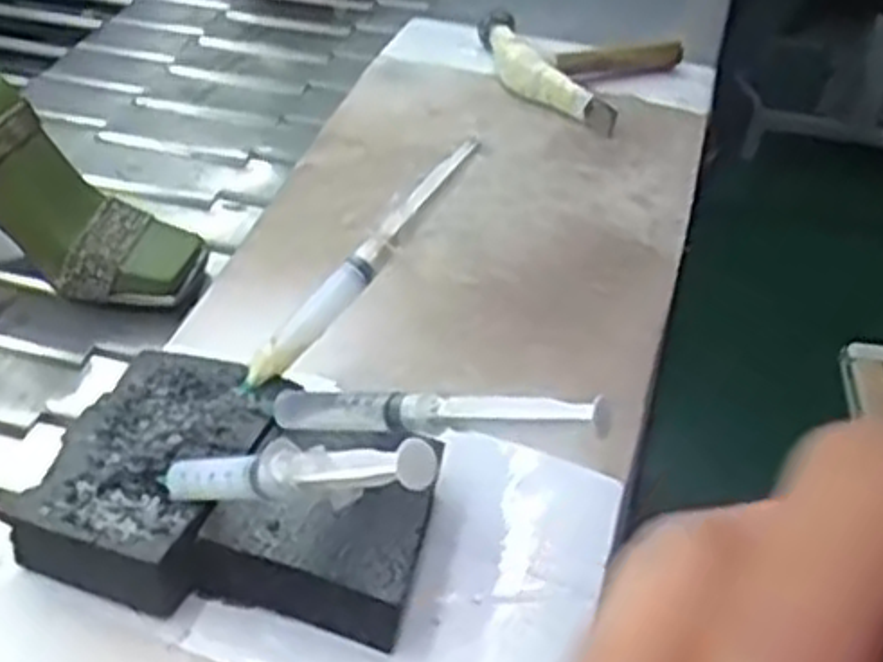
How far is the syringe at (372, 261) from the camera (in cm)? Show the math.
Edges: (479, 145), (245, 389)
Actual size ≈ 16.1 cm
Size in pixels = √((479 - 245)² + (389 - 145)²) = 338 px
Focal length ≈ 1140 px
Depth = focal length · actual size / size in pixels = 1140 · 16.1 / 338 = 54.3 cm
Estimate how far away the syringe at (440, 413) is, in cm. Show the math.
Edges: (272, 411), (608, 417)
Actual size ≈ 13.6 cm
Size in pixels = √((608 - 272)² + (417 - 411)²) = 336 px
Depth = focal length · actual size / size in pixels = 1140 · 13.6 / 336 = 46.1 cm
